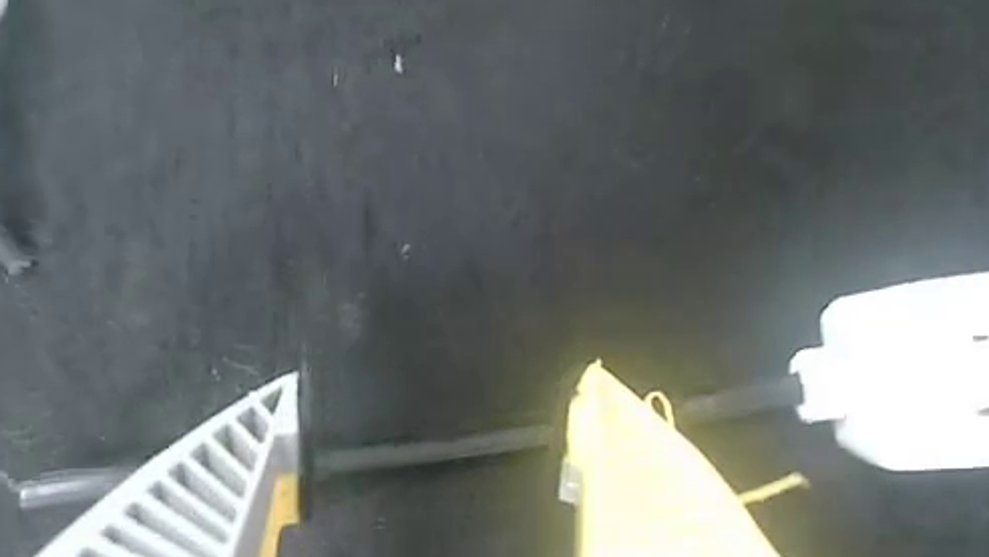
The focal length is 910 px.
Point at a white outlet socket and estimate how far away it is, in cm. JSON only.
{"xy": [949, 370], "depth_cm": 14.8}
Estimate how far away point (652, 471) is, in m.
0.095
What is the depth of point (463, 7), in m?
0.169
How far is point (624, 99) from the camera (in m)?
0.168
